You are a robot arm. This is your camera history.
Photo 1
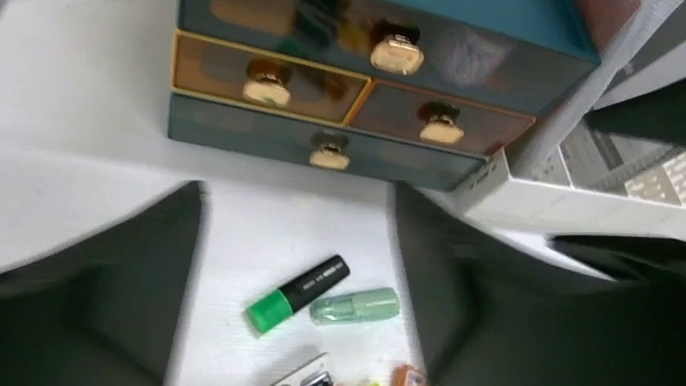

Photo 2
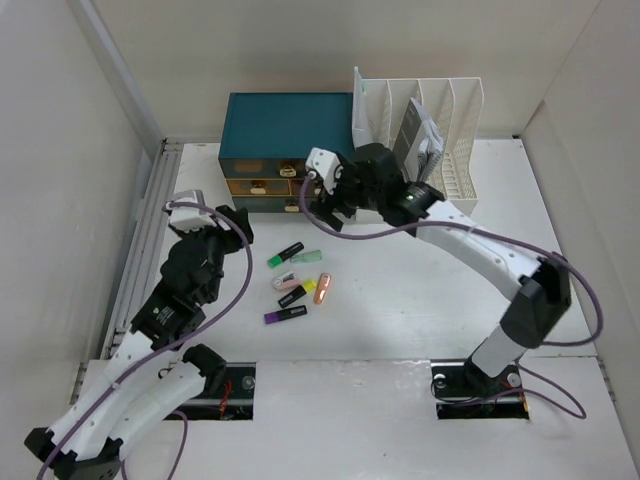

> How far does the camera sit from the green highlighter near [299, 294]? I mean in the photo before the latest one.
41.2 cm
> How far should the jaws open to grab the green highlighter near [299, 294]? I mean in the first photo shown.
2.7 cm
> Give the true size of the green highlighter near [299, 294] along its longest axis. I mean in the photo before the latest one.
10.5 cm
